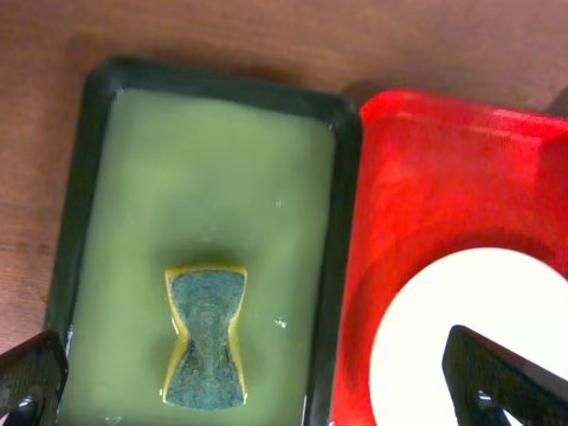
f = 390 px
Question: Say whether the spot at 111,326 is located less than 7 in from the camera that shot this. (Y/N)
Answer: N.

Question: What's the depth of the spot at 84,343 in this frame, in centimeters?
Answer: The spot at 84,343 sits about 25.9 cm away.

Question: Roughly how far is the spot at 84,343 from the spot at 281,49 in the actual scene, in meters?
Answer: Roughly 0.269 m in a straight line.

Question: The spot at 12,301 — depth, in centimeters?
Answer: About 25.7 cm.

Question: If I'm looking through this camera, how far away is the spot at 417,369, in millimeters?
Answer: About 306 mm.

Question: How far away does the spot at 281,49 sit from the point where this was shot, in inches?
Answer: It's 12.3 in away.

